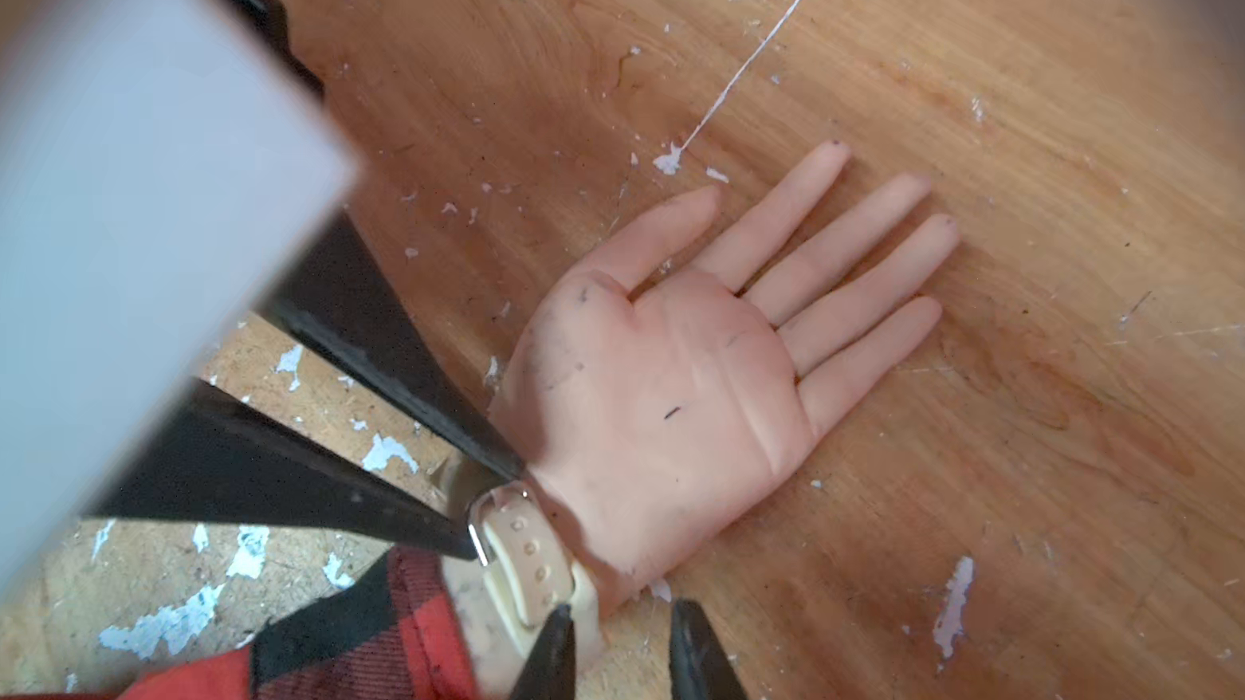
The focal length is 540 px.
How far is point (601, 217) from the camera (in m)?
0.215
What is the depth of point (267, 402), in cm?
19.5
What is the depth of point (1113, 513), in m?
0.170
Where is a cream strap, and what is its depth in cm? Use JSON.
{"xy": [534, 576], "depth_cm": 12.2}
